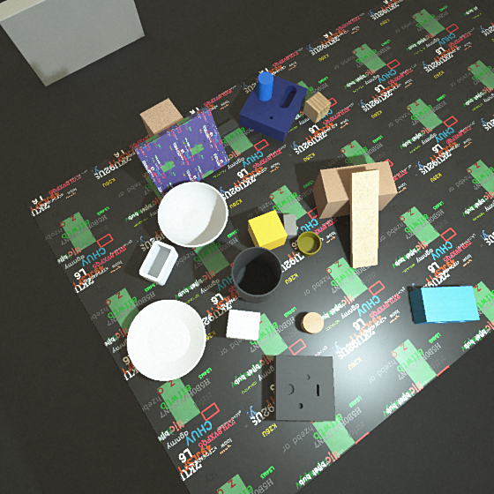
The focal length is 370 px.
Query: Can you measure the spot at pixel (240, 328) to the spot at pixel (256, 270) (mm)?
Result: approximately 132 millimeters
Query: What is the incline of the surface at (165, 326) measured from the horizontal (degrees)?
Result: approximately 0°
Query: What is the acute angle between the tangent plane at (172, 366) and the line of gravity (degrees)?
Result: approximately 58°
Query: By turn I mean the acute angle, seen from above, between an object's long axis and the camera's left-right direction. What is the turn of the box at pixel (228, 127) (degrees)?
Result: approximately 36°
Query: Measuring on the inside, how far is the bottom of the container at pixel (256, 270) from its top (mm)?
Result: approximately 100 millimeters
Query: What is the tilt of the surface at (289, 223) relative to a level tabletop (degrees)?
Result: approximately 0°
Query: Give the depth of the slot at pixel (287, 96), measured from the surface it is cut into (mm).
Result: approximately 22 millimeters
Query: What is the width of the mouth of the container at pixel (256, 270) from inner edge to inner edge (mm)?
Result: approximately 85 millimeters
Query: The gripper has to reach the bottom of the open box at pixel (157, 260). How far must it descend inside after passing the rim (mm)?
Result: approximately 35 millimeters
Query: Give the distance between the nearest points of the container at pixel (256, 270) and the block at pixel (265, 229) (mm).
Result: approximately 16 millimeters
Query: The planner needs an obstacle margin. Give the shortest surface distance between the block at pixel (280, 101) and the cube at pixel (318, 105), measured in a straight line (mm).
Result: approximately 10 millimeters
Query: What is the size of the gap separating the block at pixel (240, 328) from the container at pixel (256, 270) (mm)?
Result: approximately 21 millimeters
